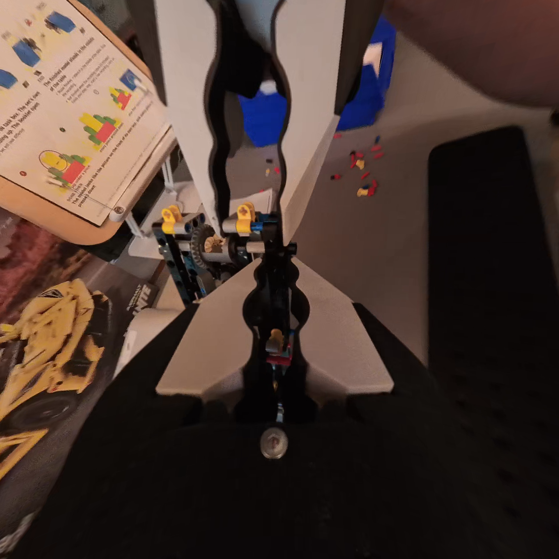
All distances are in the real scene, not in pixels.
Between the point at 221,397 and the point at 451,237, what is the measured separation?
0.312 metres

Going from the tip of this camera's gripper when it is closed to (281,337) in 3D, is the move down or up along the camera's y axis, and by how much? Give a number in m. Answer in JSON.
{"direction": "down", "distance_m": 0.052}

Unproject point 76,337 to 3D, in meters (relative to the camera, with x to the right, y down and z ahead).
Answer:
(-0.298, 0.085, 0.344)

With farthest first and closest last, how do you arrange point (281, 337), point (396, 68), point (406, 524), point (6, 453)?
point (396, 68), point (6, 453), point (281, 337), point (406, 524)

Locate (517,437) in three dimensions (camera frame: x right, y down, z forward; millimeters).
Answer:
(185, 122, 182)

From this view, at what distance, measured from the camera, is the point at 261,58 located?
0.120m

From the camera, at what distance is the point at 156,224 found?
0.465ft

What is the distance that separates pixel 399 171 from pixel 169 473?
0.439m

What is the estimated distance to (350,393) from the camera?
6.3 centimetres

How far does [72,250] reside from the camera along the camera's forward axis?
336mm

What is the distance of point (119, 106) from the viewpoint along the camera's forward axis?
0.394 metres

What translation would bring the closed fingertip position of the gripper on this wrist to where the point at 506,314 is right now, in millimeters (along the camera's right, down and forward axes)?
(211, 47, 66)

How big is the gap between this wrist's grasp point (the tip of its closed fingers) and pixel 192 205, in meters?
0.468

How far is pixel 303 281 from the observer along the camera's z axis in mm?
109

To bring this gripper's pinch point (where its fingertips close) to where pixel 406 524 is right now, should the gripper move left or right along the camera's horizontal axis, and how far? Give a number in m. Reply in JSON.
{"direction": "right", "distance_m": 0.021}

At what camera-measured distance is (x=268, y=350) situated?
0.479ft

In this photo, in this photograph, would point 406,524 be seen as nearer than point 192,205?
Yes

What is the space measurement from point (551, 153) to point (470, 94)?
0.571 feet

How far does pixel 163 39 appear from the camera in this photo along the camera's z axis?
94mm

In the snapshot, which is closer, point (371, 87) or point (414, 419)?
point (414, 419)

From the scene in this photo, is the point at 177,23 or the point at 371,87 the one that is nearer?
the point at 177,23

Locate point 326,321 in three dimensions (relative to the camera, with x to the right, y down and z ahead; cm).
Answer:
(1.7, 1.5, 8.6)

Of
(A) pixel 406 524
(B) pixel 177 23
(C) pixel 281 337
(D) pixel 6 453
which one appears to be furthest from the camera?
(D) pixel 6 453

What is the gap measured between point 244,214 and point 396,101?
1.631 feet

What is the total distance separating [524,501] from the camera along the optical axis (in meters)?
0.167

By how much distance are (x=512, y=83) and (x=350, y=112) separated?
0.262m

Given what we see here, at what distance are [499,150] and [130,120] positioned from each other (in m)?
0.554
